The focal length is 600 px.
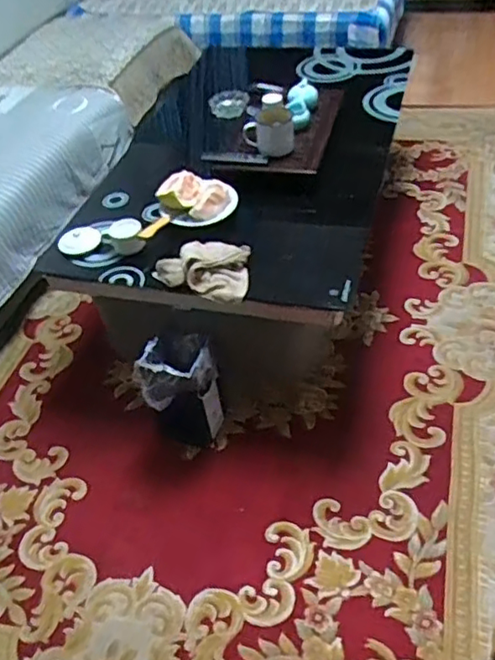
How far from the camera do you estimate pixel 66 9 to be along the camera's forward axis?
7.940 feet

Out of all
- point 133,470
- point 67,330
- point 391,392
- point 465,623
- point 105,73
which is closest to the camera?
point 465,623

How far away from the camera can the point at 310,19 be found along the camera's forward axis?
6.736 feet

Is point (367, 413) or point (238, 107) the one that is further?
point (238, 107)

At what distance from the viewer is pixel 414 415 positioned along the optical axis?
1583 mm

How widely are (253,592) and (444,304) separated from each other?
3.377 feet

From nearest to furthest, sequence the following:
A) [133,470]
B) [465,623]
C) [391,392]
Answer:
[465,623] < [133,470] < [391,392]

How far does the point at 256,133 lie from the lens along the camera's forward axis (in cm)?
153.3

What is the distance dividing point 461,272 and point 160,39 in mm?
1320

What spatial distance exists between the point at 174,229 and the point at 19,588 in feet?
2.89

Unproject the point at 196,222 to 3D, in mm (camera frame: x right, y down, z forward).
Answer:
(-122, -257, 1455)

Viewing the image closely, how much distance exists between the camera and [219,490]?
144.1 centimetres

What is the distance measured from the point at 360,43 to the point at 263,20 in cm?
37.0

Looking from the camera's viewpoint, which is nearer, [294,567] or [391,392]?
[294,567]

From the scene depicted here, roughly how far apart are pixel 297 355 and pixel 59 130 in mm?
1020

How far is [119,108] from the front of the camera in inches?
81.81

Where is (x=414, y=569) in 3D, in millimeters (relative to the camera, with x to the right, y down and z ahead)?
(360, 518, 1284)

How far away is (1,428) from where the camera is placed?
1.64m

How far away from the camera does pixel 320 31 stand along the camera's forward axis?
2.08m

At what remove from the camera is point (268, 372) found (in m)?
1.62

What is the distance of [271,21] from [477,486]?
1.68 metres

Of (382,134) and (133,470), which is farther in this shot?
(382,134)

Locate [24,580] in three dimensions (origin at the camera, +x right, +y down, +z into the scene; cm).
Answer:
(-50.4, 56.8, 136.0)
